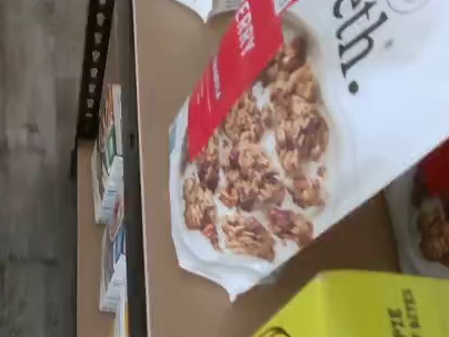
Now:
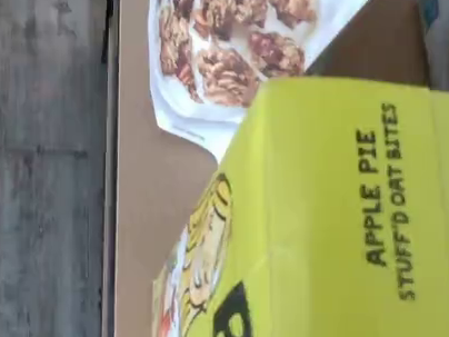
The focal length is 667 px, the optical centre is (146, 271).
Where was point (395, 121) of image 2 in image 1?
[412, 301]
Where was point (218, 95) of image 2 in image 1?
[237, 247]
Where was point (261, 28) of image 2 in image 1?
[279, 206]
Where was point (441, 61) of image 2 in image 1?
[402, 214]
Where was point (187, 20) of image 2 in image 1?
[212, 192]
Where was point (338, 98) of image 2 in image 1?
[373, 285]
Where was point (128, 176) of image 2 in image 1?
[159, 308]
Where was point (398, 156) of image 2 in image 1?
[417, 326]
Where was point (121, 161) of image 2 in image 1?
[152, 296]
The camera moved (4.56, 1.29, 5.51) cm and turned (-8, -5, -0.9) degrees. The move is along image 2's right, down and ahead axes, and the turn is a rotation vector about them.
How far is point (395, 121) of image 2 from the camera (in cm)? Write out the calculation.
In image 1: (412, 301)
Lens distortion: small
Corrected for the turn = (412, 301) rotated by (8, 5, 0.9) degrees = (483, 212)
Disparity in y = 212 − 121 = 91 px
Pixels from centre = 212 − 271 = -59 px
Depth = (focal length × move down − pixels from centre × move ahead) ÷ disparity = (667 × 1.29 − (-59) × 5.51) ÷ 91 = (860.43 − (-325.09)) ÷ 91 = 1185.52 ÷ 91 = 13.0 cm
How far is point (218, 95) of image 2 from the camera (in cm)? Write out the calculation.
In image 1: (237, 247)
Lens distortion: small
Corrected for the turn = (237, 247) rotated by (8, 5, 0.9) degrees = (300, 153)
Disparity in x = 300 − 218 = 82 px
Pixels from centre = 300 − 146 = 154 px
Depth = (focal length × move right − pixels from centre × move ahead) ÷ disparity = (667 × 4.56 − 154 × 5.51) ÷ 82 = (3041.52 − 848.54) ÷ 82 = 2192.98 ÷ 82 = 26.7 cm
